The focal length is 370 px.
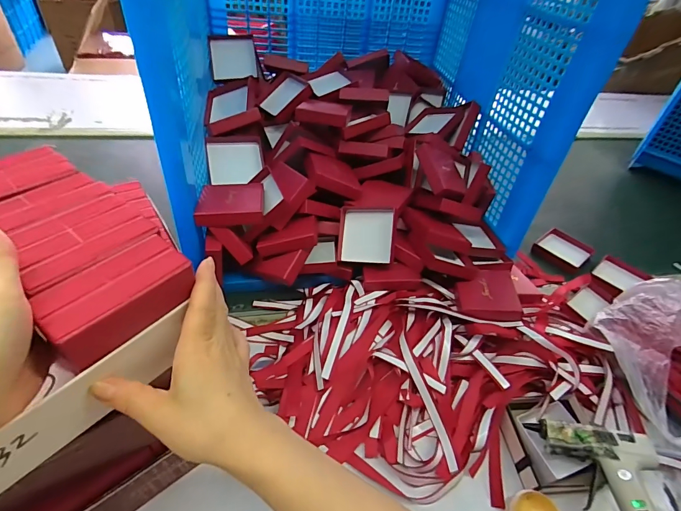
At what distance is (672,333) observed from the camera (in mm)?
460

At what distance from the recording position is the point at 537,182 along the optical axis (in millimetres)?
575

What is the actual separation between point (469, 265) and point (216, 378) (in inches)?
18.49

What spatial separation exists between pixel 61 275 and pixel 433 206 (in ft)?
1.670

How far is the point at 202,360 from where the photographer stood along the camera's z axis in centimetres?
25.2

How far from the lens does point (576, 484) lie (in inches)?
16.46

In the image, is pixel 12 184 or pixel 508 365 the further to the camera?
pixel 508 365

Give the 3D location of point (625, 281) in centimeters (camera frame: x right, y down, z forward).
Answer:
(53.7, 5.0, 69.4)

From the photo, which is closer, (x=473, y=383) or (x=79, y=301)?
(x=79, y=301)

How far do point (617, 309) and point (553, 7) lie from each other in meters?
0.435

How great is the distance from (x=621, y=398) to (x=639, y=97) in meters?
2.106

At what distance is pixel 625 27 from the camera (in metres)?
0.420

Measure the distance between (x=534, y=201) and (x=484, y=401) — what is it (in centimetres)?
32.3

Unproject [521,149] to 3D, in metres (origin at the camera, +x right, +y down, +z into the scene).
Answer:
(0.290, -0.170, 0.591)

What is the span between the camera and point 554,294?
2.020ft

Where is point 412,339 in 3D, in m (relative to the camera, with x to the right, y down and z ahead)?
(0.097, 0.113, 0.494)

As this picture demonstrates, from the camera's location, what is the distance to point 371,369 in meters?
0.485

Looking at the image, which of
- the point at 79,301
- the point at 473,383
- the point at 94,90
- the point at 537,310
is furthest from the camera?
the point at 94,90

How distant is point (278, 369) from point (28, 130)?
0.954 metres

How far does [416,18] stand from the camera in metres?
0.828

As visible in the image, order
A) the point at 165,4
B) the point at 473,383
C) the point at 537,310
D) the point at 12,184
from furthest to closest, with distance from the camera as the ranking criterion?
the point at 537,310
the point at 473,383
the point at 165,4
the point at 12,184

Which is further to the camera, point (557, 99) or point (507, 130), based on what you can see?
point (507, 130)

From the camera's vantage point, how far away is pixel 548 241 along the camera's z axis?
789mm
